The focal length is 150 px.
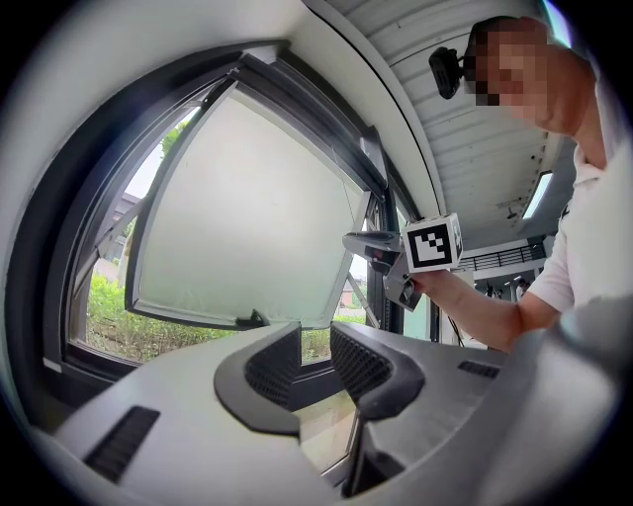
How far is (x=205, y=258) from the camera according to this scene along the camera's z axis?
1.282 feet

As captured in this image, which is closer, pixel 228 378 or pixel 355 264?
pixel 228 378

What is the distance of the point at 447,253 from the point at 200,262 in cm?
55.9

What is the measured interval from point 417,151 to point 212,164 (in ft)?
5.405

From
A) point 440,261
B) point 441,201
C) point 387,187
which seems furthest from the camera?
point 441,201

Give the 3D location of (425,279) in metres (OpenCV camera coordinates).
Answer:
(0.177, 0.044, 0.205)

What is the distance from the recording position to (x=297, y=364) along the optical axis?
9.7 cm

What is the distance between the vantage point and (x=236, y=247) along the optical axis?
1.466 feet

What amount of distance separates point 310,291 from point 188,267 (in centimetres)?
48.1

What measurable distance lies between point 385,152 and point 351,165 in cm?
93.8

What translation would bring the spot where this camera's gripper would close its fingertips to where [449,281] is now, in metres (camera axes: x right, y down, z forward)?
(0.207, -0.007, 0.078)

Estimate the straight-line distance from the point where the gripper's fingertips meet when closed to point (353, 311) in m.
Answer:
0.652

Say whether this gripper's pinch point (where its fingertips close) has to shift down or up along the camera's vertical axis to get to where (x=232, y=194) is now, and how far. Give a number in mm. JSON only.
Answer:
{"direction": "up", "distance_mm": 233}

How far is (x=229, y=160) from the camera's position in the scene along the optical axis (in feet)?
1.263

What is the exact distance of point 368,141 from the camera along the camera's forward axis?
0.961 meters

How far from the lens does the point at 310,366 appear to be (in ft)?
0.808

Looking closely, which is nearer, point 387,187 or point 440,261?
point 440,261

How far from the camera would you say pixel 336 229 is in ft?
2.332

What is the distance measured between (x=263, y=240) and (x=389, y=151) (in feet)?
4.723

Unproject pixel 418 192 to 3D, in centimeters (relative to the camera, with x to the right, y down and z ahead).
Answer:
(132.3, -76.3, 160.1)

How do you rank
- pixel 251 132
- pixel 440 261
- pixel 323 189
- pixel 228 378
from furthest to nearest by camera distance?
pixel 323 189
pixel 251 132
pixel 440 261
pixel 228 378

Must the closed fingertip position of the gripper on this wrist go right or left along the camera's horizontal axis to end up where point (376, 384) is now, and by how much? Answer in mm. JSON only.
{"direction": "right", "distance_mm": 25}

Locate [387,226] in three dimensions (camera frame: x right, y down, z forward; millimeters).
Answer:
(347, -121, 669)

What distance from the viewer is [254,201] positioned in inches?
18.08

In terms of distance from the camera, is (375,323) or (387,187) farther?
(387,187)

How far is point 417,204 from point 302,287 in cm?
207.5

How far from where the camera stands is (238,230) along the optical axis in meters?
0.444
